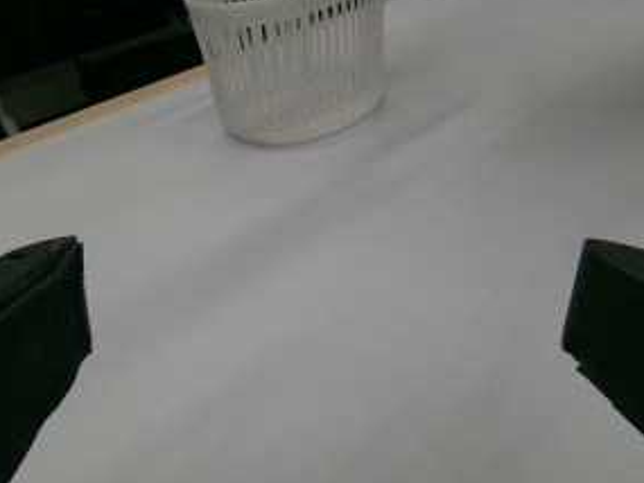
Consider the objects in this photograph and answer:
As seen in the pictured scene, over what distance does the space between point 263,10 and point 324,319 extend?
188mm

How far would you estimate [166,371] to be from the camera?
19.4 cm

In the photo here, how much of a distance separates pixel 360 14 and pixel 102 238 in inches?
8.15

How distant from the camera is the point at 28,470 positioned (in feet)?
0.534

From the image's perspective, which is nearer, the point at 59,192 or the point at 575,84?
the point at 59,192

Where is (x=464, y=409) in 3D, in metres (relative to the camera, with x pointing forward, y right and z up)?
(0.170, 0.049, -0.058)

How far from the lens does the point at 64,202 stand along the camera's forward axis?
0.308m

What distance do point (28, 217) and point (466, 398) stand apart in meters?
0.275

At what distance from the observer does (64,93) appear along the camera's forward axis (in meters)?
1.469

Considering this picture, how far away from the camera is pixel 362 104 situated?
0.345 m

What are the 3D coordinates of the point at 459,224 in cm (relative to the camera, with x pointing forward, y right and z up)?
(25.3, 6.9, 0.8)

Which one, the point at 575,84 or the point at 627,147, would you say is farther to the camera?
the point at 575,84

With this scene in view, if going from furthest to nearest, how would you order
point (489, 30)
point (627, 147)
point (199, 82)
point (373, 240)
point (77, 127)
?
point (489, 30) → point (199, 82) → point (77, 127) → point (627, 147) → point (373, 240)

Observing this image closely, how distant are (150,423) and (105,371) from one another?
0.037 meters

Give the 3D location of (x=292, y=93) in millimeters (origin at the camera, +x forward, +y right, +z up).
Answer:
(315, -19, 95)

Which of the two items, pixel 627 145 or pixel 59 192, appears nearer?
pixel 627 145

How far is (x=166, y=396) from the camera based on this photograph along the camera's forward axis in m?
0.184

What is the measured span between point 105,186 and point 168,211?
2.59 inches

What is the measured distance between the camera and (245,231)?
265 millimetres

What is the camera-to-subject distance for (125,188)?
0.315 metres

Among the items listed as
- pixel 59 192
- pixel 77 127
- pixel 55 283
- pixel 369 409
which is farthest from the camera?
pixel 77 127

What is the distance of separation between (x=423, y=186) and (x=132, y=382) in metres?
0.186

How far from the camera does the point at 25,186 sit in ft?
1.091
